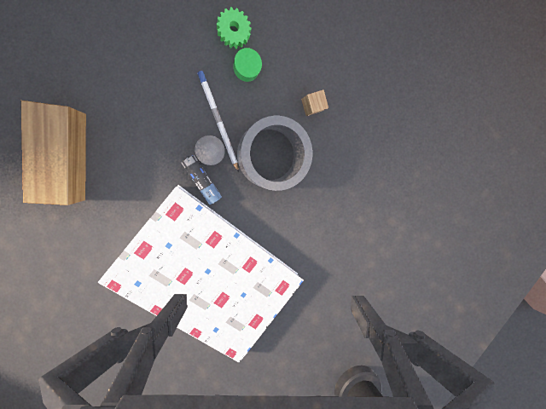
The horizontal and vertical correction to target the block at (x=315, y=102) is 6 centimeters right and 17 centimeters up.
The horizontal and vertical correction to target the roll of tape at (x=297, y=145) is 4 centimeters right and 11 centimeters up.
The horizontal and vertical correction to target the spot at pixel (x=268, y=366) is 0 centimeters left and 27 centimeters down.
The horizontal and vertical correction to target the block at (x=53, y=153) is 24 centimeters left and 9 centimeters up.
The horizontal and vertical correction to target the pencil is 7 centimeters left and 14 centimeters up.
